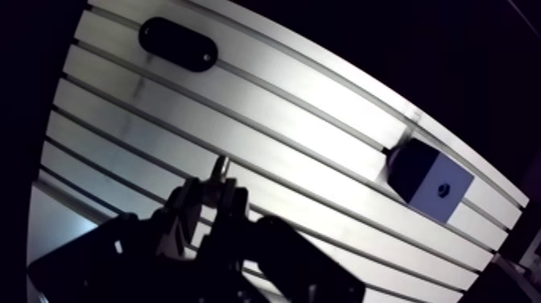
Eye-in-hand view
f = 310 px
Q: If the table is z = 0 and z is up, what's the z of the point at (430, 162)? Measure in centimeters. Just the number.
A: 6.5
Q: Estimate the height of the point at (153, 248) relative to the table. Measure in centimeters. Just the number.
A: 28.3
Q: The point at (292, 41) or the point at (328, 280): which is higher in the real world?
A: point at (328, 280)
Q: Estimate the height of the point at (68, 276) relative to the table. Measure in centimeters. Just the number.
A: 29.4
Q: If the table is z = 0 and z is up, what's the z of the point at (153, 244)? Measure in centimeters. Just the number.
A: 28.1
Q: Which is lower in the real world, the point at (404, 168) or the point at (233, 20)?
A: point at (233, 20)
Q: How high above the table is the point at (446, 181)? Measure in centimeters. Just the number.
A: 7.2
